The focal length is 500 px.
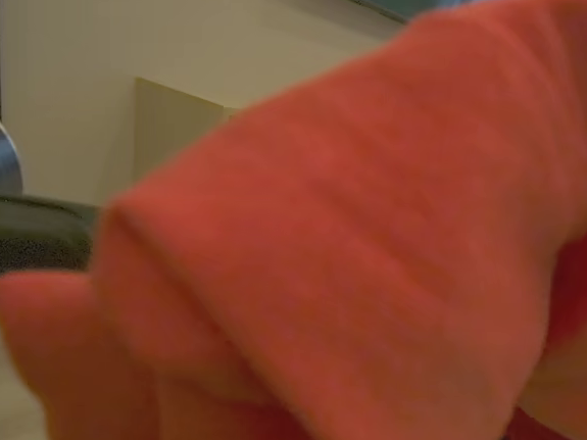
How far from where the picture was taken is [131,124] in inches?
61.46

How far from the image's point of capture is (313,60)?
71.93 inches

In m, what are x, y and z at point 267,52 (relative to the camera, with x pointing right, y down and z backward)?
(-0.070, -0.524, -1.721)

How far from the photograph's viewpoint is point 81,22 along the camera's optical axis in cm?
141.1

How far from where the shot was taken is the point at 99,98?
1.496 m

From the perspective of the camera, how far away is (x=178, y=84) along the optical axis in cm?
159.2

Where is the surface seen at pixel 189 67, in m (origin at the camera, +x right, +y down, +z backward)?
(-0.282, -0.427, -1.597)

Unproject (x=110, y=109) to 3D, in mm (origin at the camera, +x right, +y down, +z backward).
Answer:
(-466, -284, -1518)

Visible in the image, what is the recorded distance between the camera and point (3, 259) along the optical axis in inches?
4.47

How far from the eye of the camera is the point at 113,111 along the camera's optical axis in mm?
1522

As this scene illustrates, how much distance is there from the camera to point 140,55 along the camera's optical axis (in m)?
1.514

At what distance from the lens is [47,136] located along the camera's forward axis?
145.5 centimetres
